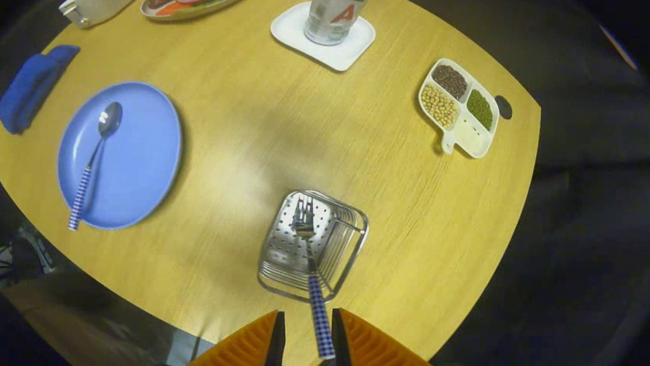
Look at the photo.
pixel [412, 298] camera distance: 0.327 m
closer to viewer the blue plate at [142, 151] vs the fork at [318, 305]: The fork
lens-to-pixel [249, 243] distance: 0.285 m
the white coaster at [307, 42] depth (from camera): 0.317 m
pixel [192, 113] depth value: 0.283 m
